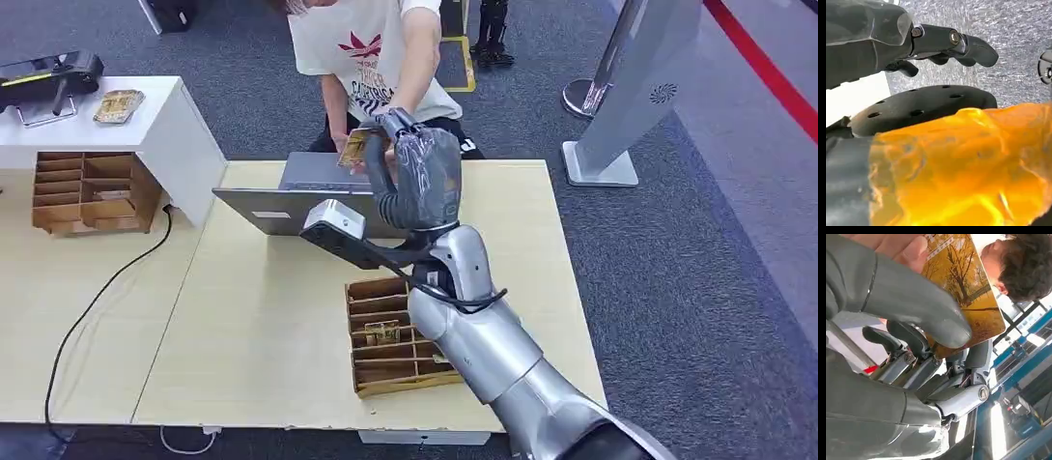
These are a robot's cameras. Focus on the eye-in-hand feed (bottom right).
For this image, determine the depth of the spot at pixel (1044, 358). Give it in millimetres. 3962 mm
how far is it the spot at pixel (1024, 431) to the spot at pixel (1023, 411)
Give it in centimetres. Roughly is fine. 19 cm
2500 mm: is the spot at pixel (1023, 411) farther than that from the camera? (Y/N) N
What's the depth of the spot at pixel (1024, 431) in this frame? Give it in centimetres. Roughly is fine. 192 cm
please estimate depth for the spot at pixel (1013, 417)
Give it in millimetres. 2136 mm
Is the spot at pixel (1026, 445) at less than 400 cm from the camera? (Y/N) Y
